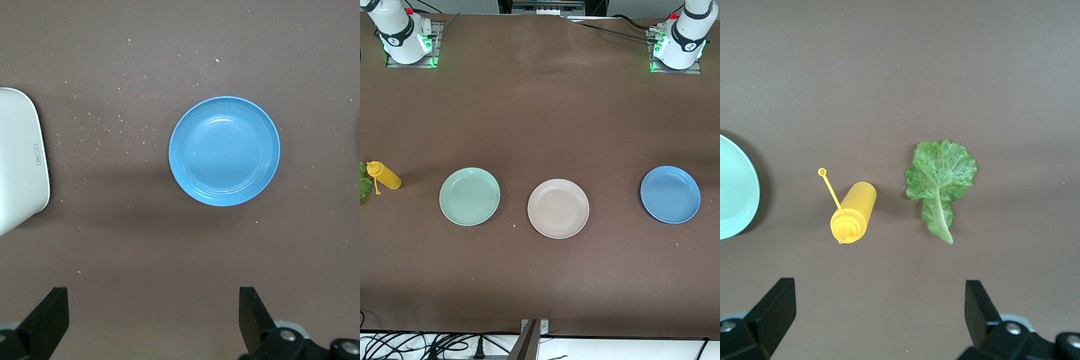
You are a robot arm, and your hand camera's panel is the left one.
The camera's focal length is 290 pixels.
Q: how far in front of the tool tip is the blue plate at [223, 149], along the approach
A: Close to 37.9 centimetres.
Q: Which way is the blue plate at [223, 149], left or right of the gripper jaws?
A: Easy: right.
